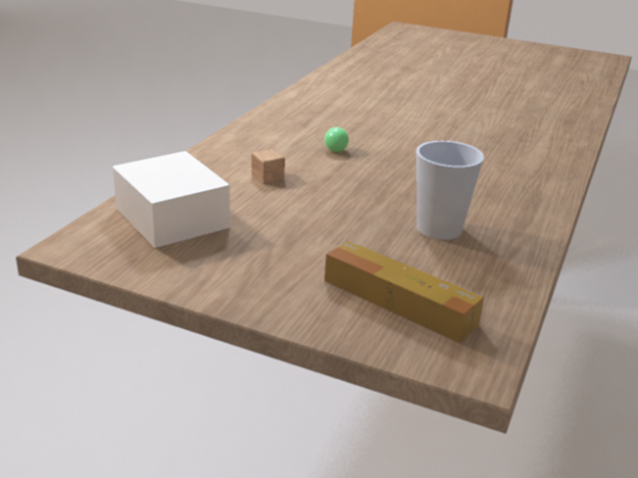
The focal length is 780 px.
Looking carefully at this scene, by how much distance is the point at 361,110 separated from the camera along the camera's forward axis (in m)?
1.453

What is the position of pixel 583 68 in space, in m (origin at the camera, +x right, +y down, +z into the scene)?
(0.595, -0.385, 1.765)

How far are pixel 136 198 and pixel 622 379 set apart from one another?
1762 mm

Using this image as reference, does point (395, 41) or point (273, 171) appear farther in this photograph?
point (395, 41)

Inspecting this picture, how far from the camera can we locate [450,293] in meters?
0.845

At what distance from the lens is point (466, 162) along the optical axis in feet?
3.389

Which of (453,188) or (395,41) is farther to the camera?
(395,41)

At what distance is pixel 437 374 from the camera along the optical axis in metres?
0.782

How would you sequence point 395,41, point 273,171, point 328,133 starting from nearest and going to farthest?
point 273,171 < point 328,133 < point 395,41

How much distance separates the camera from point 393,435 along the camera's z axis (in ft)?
6.624

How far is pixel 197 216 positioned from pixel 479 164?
1.189 ft

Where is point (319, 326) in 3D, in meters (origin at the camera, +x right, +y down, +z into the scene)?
(0.001, 0.095, 0.844)

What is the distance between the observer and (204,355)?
89.29 inches

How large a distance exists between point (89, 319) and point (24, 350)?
219 millimetres

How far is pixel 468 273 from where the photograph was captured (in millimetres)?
956

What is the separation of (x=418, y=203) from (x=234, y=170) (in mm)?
312

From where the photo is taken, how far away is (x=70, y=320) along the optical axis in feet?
7.810

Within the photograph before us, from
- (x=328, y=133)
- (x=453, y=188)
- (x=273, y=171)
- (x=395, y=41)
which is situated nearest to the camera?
(x=453, y=188)

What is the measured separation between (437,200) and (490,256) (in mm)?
98

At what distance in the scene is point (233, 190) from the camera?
3.699ft

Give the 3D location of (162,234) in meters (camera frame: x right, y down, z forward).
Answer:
(-0.196, -0.006, 0.969)

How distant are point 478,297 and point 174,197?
38.6 cm
